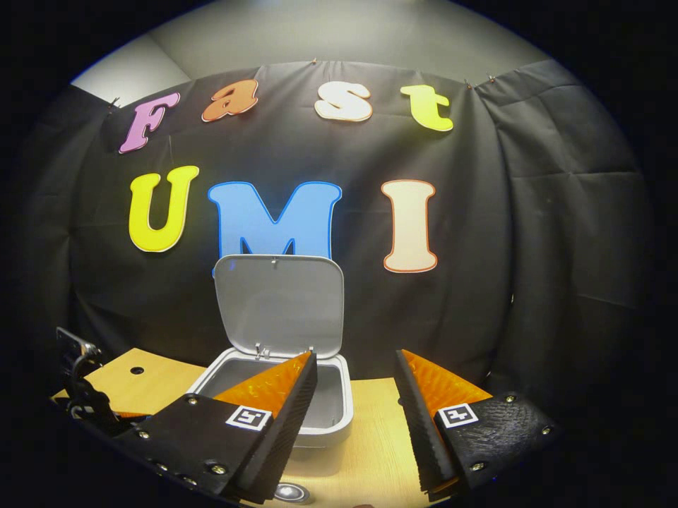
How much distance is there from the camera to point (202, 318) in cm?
52.0

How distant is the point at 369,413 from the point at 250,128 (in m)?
0.926

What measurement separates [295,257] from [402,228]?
364 mm

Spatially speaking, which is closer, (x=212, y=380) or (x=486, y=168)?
(x=212, y=380)

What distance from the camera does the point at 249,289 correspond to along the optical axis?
309 millimetres

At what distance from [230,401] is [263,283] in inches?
9.57

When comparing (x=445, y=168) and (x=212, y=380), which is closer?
(x=212, y=380)

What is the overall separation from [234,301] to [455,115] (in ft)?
2.957

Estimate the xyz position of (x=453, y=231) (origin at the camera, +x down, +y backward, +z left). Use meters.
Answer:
(-0.079, -0.601, -0.336)

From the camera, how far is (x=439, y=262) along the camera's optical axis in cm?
59.9

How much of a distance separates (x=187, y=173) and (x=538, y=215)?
105.9 centimetres

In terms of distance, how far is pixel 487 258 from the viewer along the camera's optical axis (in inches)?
23.19

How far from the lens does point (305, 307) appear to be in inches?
12.68

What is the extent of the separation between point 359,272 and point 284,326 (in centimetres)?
28.8

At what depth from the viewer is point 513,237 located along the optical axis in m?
0.576

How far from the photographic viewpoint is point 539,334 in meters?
0.437

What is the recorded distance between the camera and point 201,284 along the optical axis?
20.47 inches

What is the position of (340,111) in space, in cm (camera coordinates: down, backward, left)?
(-48.5, -54.9, 0.6)

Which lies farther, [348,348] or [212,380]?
[348,348]

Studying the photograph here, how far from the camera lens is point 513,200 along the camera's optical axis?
0.566 m

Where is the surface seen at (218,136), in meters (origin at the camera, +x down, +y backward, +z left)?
(-0.394, -0.512, 0.366)
